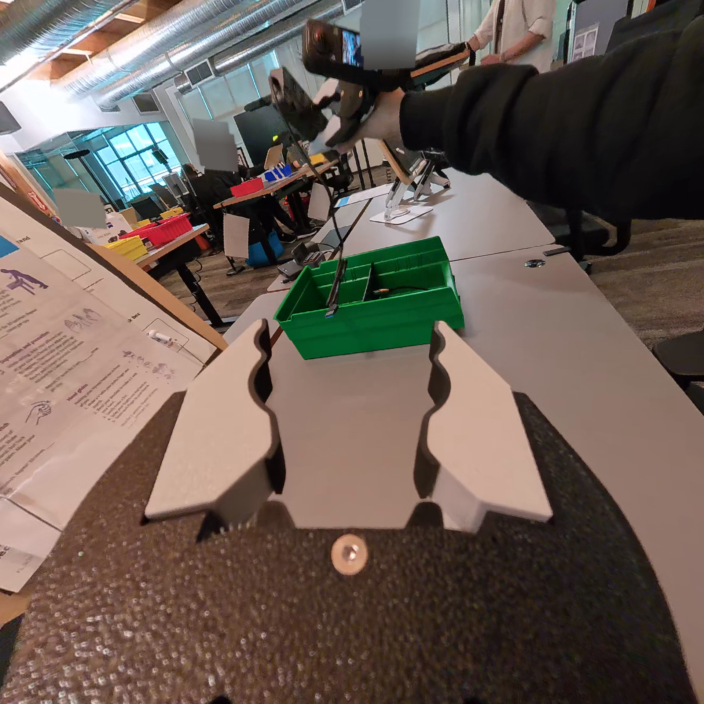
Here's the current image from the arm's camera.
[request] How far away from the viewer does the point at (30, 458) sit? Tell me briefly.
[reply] 0.26 metres or so.
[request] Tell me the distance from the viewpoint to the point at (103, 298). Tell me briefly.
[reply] Roughly 0.35 metres from the viewpoint.
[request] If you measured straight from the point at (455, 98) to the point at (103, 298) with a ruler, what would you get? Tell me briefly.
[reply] About 0.48 metres apart.
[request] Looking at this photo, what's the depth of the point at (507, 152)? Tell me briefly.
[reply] Approximately 0.35 metres.
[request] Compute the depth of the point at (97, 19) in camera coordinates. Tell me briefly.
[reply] Estimated at 3.04 metres.
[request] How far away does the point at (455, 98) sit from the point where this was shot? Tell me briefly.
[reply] Estimated at 0.35 metres.
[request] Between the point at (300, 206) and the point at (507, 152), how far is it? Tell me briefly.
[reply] Close to 4.32 metres.
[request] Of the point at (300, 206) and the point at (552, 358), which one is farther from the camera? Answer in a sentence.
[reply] The point at (300, 206) is farther.
